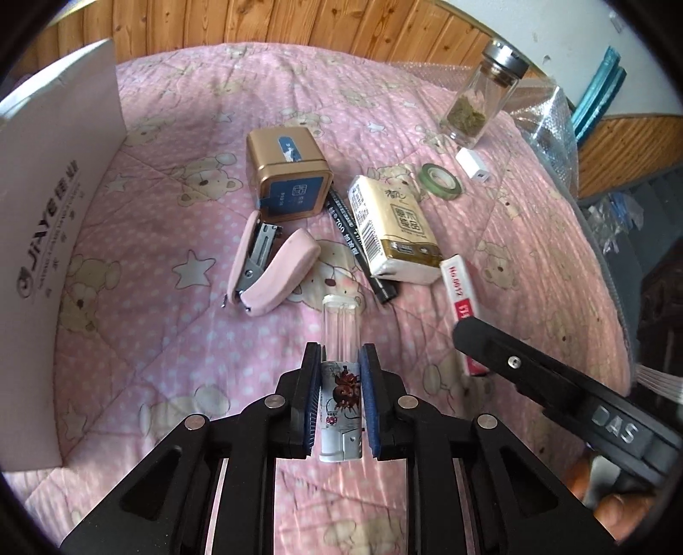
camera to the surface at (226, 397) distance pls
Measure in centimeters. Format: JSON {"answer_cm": 12.2}
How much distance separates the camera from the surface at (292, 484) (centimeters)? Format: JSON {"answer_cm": 10.9}
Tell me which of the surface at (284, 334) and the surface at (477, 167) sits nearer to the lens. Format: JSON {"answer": "surface at (284, 334)"}
